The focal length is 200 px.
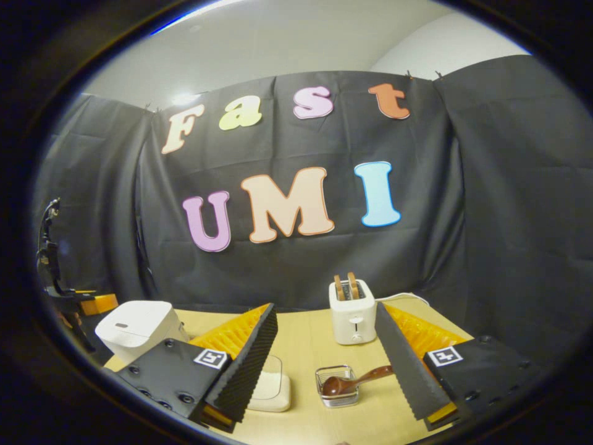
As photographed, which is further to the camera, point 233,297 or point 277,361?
point 233,297

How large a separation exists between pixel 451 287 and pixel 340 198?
650 millimetres

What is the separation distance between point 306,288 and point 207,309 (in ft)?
1.60

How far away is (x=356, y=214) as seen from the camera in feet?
2.29

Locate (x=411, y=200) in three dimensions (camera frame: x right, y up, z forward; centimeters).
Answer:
(43.1, 9.8, 65.6)

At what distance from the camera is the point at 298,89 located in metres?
0.71

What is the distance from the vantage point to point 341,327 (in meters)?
0.44

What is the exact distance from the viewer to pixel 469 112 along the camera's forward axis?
0.51m

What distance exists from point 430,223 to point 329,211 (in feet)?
1.33

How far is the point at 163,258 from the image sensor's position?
31.33 inches

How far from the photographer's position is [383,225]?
26.89 inches

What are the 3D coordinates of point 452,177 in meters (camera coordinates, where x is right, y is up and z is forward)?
(0.632, 0.224, 0.616)

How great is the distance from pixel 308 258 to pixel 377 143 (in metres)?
0.58

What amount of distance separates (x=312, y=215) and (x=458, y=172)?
654 mm

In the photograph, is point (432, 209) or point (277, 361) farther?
point (432, 209)

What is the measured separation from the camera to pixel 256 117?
0.75 metres

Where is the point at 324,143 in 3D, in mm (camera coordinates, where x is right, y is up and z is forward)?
(99, 346, 709)

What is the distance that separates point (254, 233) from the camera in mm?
759

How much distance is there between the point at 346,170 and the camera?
0.70 meters

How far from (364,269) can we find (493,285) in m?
0.62

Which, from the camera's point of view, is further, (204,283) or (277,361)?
(204,283)
